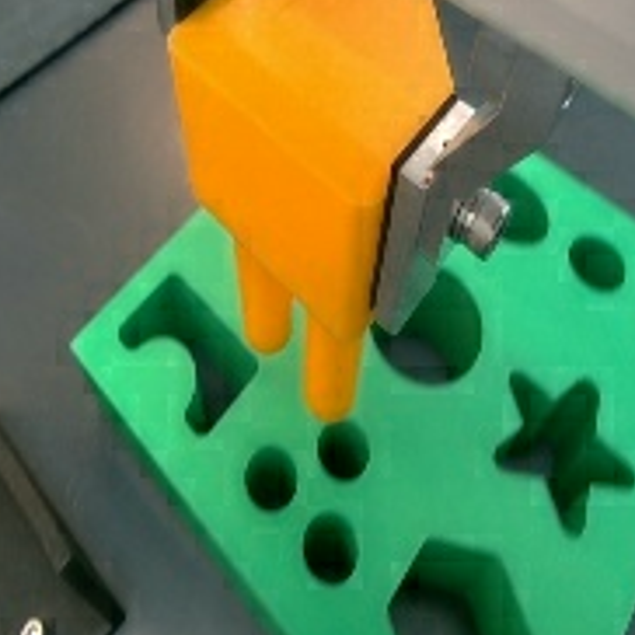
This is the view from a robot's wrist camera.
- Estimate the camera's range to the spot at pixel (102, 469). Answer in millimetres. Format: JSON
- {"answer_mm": 273}
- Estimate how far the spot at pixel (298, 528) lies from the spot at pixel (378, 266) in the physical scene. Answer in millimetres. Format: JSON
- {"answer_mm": 117}
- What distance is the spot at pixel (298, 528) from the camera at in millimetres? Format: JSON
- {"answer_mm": 215}
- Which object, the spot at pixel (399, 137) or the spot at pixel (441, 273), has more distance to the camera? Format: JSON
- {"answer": "spot at pixel (441, 273)"}
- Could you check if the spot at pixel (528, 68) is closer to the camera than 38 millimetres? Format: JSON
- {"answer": false}
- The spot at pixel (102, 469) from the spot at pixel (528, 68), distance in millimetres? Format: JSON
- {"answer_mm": 250}
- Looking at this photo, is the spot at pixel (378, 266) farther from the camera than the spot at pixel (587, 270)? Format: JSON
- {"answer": false}
